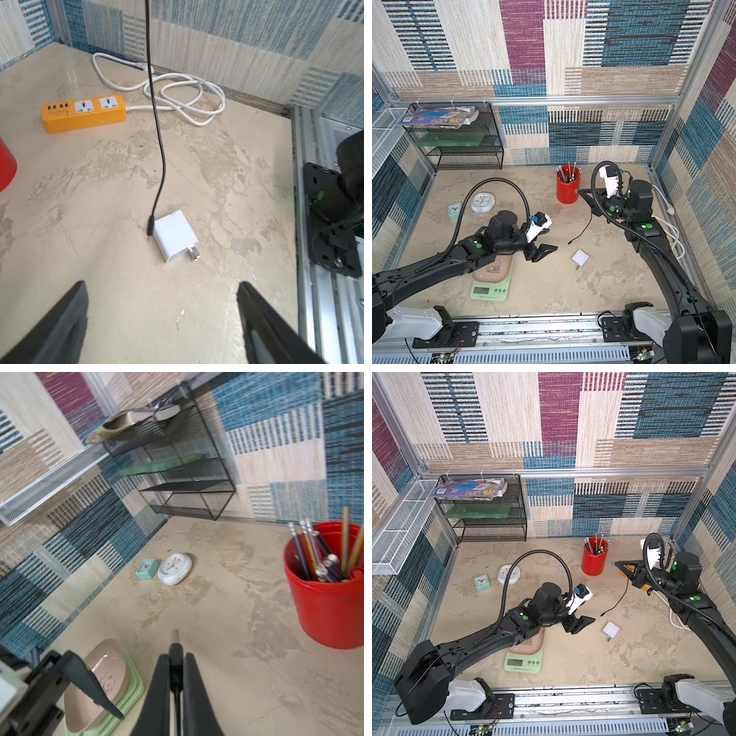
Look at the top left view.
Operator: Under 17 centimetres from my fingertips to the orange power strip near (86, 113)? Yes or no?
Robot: no
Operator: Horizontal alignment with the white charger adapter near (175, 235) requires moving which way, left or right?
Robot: right
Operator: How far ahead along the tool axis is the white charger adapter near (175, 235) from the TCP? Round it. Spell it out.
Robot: fifteen centimetres
